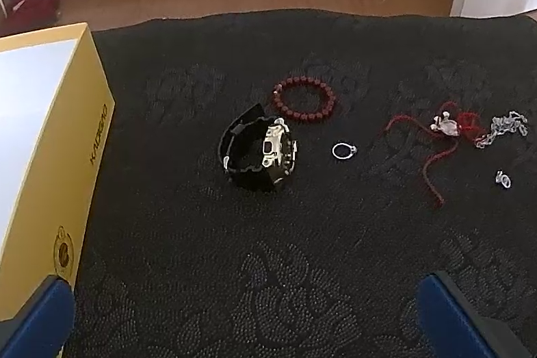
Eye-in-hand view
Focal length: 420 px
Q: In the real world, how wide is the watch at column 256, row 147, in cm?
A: 6.6
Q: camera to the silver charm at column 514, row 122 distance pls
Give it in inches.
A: 15.6
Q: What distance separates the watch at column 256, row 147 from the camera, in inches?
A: 14.8
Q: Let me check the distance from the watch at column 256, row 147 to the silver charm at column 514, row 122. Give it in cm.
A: 29.3
